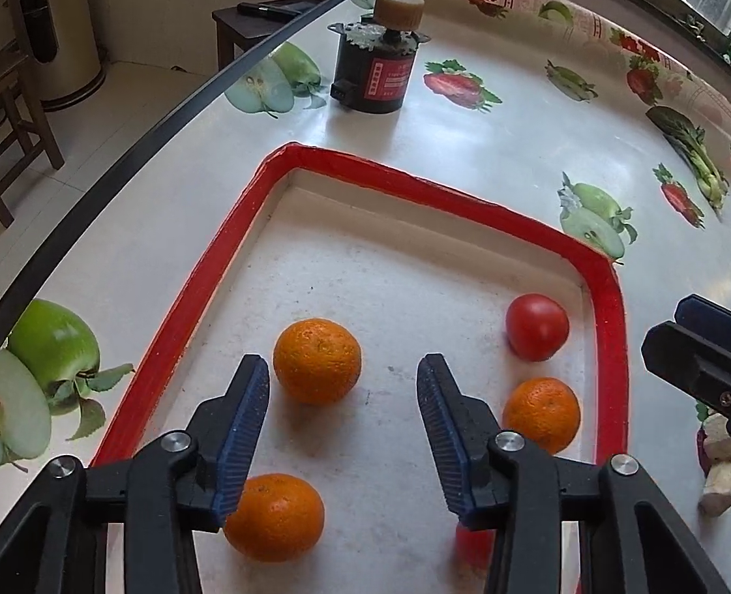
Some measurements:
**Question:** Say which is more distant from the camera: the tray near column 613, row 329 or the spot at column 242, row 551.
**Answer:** tray near column 613, row 329

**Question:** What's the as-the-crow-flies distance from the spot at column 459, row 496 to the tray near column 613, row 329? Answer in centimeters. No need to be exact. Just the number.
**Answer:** 17

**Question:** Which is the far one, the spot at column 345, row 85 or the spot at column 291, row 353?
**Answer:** spot at column 345, row 85

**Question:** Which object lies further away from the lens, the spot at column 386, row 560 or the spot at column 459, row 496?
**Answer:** spot at column 386, row 560

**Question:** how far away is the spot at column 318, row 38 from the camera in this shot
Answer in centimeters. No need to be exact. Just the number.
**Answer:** 29

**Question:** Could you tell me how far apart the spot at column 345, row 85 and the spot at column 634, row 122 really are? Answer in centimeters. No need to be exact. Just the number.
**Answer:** 39

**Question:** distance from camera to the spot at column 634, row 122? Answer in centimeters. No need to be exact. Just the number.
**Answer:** 39

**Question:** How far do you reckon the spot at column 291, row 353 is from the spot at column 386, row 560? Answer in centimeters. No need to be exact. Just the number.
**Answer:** 9

